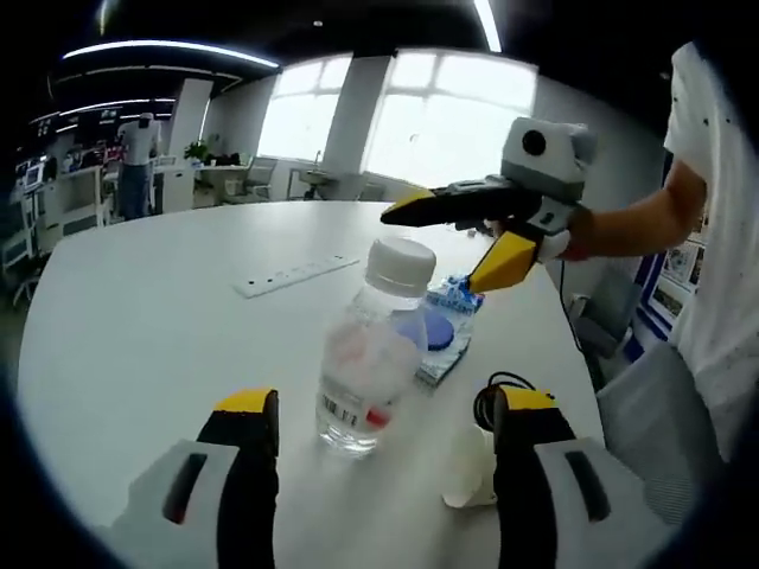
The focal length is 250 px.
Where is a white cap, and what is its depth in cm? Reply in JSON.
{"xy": [401, 266], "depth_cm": 11.0}
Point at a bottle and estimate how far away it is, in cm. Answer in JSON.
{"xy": [375, 346], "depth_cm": 11.9}
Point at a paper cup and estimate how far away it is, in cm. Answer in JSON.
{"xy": [470, 467], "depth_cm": 17.7}
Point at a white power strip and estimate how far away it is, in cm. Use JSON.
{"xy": [259, 285], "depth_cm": 36.9}
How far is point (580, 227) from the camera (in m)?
0.177
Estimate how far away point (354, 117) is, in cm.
264.0
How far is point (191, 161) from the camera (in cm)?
214.2
